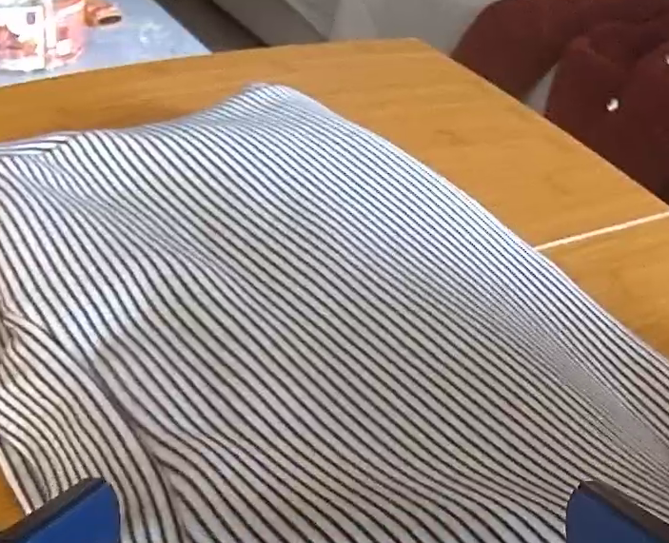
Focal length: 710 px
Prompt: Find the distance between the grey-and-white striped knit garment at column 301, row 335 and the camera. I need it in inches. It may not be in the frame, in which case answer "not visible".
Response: Approx. 8.6 inches.

